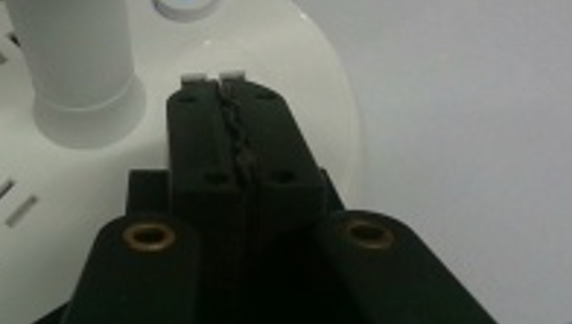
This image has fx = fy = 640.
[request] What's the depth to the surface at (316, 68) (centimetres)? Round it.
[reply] About 15 cm
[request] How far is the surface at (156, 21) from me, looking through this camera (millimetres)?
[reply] About 149 mm
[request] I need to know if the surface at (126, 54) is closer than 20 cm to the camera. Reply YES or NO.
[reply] YES
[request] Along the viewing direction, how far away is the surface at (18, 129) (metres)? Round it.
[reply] About 0.13 m
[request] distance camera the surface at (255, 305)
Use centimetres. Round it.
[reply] About 8 cm
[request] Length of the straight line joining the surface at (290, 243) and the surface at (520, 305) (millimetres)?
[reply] About 89 mm
